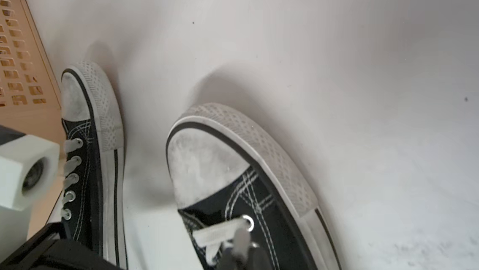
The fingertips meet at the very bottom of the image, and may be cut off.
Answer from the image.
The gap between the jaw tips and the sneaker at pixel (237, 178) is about 68 millimeters.
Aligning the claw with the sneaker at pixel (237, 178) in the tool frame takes 1 millimeter to the left and 22 millimeters down.
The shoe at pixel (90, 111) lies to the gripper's left.
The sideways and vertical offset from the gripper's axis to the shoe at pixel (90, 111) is 144 millimeters left and 44 millimeters down.
